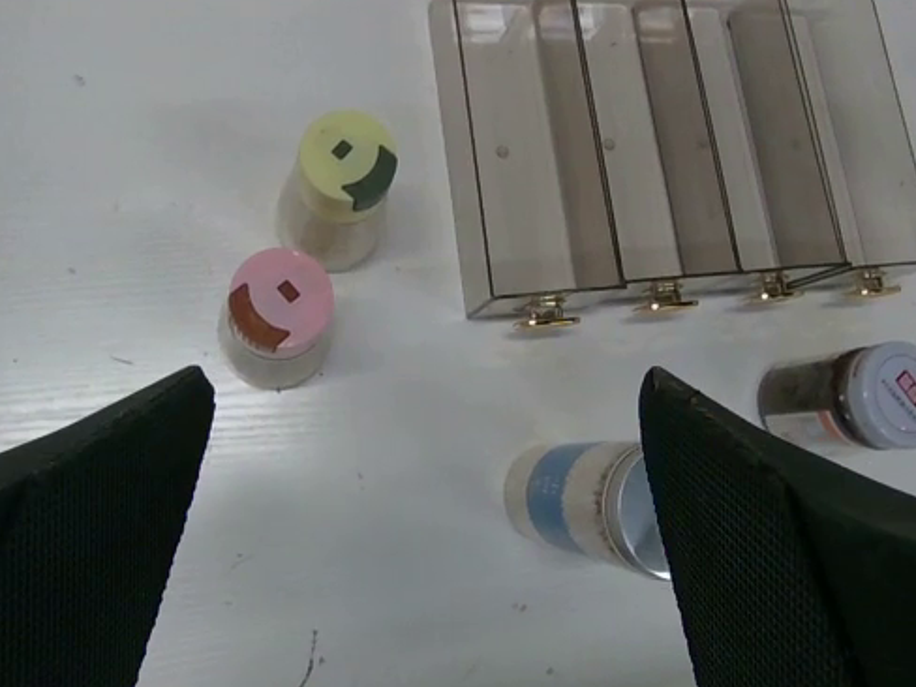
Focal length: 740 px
How far are the tips of the gripper jaws from the bottle seen at (877, 398)?
Roughly 0.361 m.
